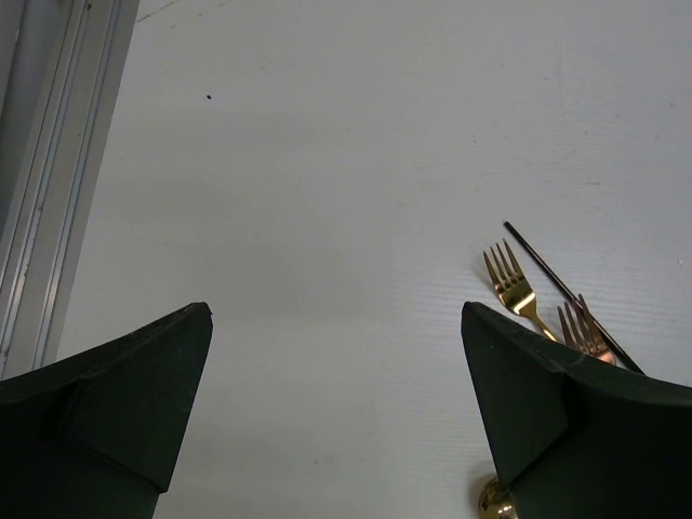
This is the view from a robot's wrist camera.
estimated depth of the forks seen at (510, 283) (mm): 303
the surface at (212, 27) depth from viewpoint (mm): 378
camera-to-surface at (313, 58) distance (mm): 365
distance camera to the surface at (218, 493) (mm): 281
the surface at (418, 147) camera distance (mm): 339
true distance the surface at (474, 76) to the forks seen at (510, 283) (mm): 180
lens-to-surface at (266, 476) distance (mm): 283
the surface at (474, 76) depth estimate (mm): 353
